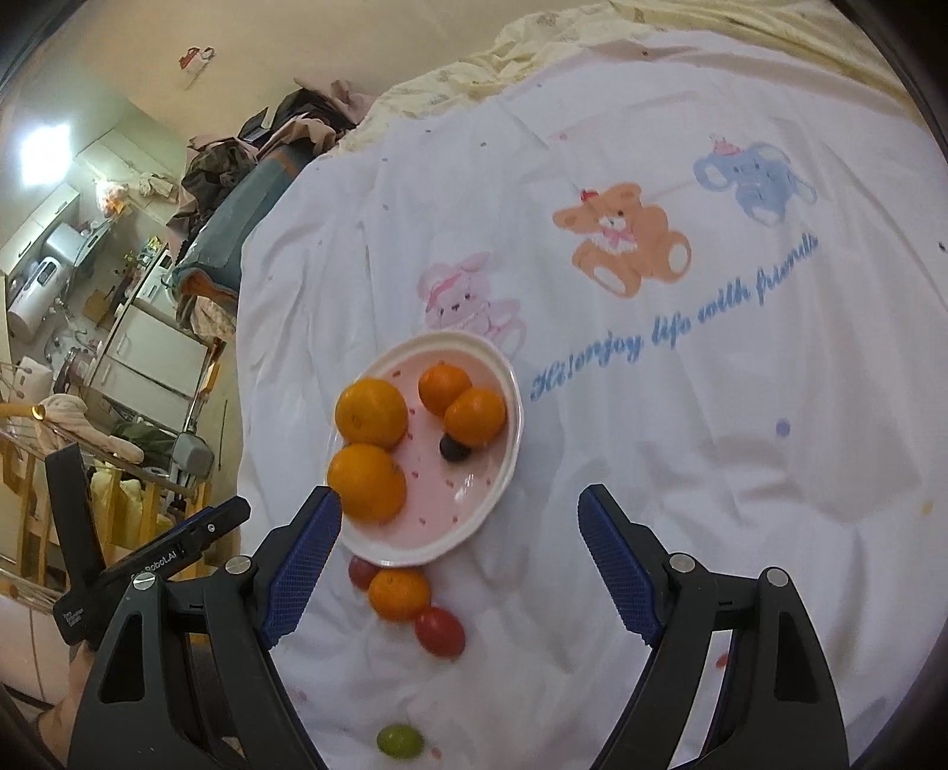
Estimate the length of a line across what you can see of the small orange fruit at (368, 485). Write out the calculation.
Physical size ≈ 6.5 cm
Opposite edges: (347, 445), (388, 520)
Apparent size = √((388 − 347)² + (520 − 445)²) = 85 px
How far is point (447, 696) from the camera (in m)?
0.187
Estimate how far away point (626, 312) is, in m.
0.242
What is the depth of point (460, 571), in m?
0.235
